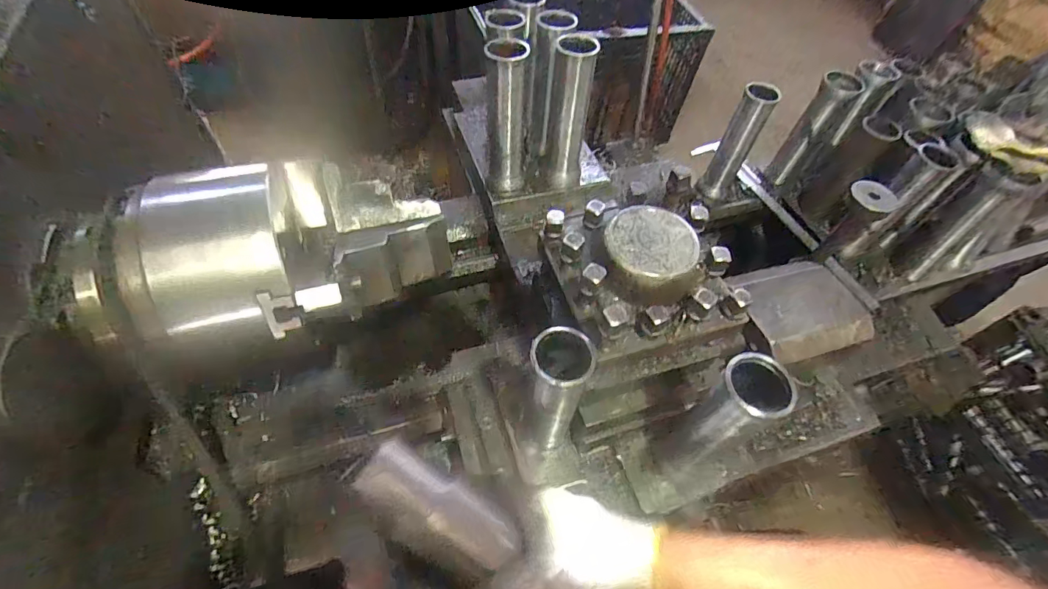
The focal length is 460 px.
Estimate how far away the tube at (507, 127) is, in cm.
58.7
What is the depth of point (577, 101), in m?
0.582
